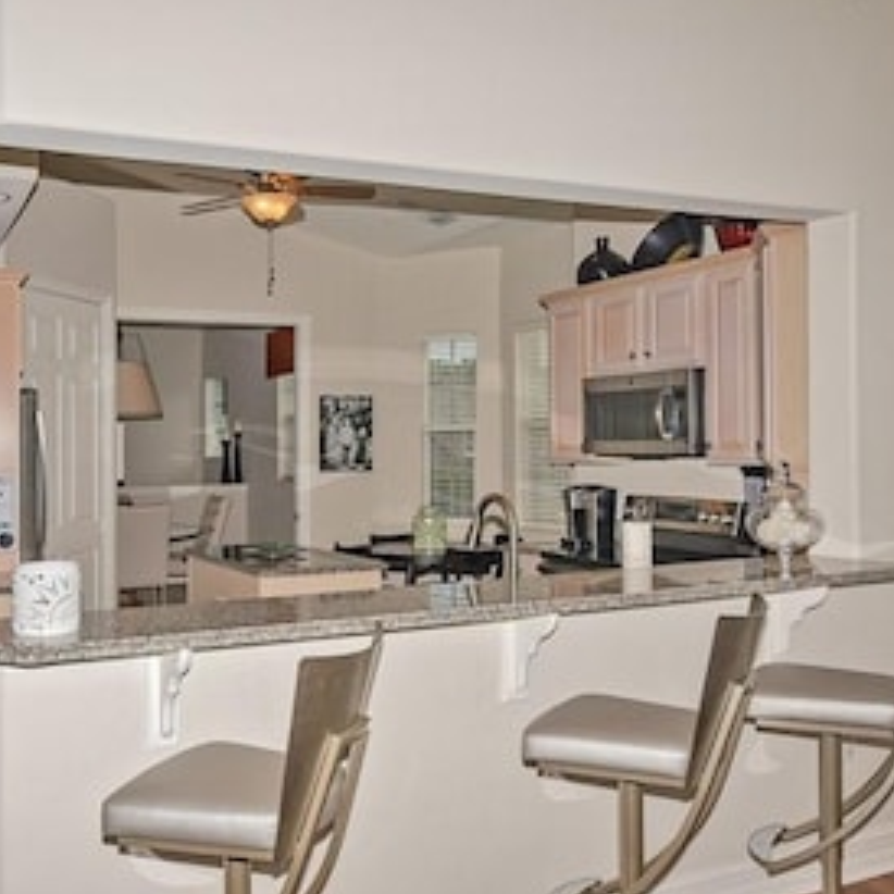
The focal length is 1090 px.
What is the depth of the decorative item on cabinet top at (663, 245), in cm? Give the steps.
Endpoints: (632, 252), (706, 233)
True span ≈ 33.7 cm
Span in pixels = √((706 - 632)² + (252 - 233)²) = 76 px
Depth = focal length × true span / span in pixels = 1090 × 33.7 / 76 = 483.3 cm
